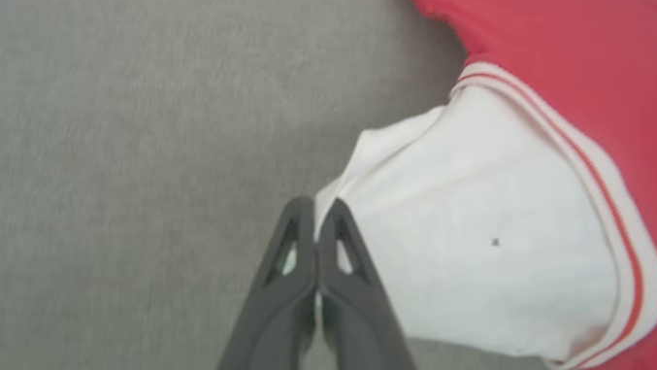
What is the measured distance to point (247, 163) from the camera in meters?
0.237

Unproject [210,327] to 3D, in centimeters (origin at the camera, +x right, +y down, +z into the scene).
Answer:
(-5.0, 6.0, 20.7)

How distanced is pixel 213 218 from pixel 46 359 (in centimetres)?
9.0

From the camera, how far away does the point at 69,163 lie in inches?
9.46

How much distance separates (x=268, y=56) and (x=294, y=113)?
0.042 meters

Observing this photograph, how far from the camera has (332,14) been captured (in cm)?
28.1

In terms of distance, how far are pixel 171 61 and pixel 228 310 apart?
143 mm

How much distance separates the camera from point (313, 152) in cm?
23.8

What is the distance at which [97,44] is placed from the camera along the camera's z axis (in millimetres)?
272

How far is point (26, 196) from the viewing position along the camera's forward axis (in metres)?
0.234

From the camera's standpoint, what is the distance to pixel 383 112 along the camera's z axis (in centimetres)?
24.7

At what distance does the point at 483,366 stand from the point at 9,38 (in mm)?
314

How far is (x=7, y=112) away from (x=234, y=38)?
131 millimetres

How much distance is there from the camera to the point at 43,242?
224 millimetres

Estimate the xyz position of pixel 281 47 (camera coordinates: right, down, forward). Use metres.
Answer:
(-0.027, -0.080, 0.268)

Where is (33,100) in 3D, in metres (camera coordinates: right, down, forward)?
(-0.164, -0.047, 0.257)

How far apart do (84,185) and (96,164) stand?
0.039 ft

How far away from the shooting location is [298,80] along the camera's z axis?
0.258 m
